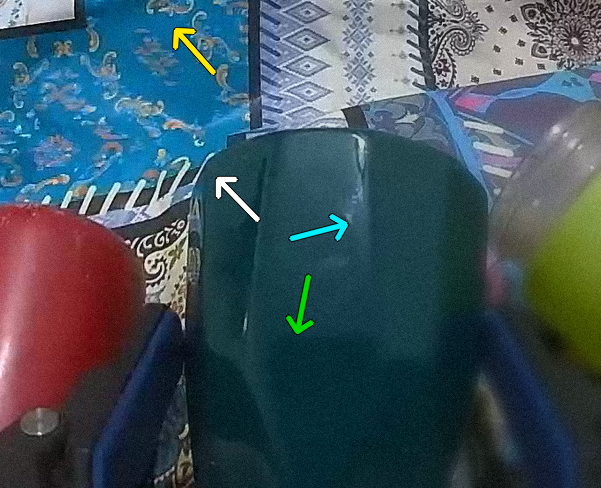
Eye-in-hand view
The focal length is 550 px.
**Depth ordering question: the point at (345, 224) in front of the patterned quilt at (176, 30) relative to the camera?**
Yep

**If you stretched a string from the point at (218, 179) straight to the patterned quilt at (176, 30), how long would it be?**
~23.5 cm

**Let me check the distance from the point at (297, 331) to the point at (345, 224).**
~2.1 cm

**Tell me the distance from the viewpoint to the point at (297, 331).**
~9.6 cm

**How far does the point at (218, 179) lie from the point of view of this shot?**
~11.4 cm

